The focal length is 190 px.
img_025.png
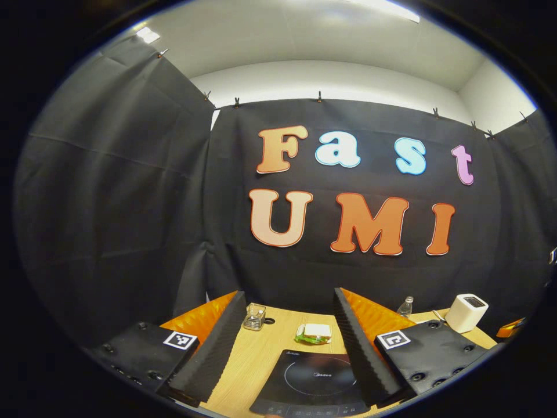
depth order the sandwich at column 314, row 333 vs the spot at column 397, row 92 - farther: spot at column 397, row 92
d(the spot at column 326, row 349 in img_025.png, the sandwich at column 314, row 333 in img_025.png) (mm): 89
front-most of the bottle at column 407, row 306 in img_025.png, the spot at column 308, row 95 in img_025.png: bottle at column 407, row 306 in img_025.png
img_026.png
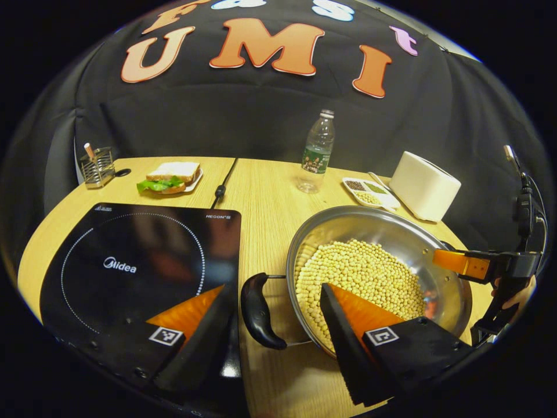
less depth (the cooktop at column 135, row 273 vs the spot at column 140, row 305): spot at column 140, row 305
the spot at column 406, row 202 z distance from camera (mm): 461
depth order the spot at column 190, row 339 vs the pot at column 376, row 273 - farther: pot at column 376, row 273
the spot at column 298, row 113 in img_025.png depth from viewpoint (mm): 894
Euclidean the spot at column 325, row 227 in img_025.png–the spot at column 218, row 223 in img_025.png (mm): 571
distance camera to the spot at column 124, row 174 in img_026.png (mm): 402
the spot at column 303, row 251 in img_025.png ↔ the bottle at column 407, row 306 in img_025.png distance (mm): 538
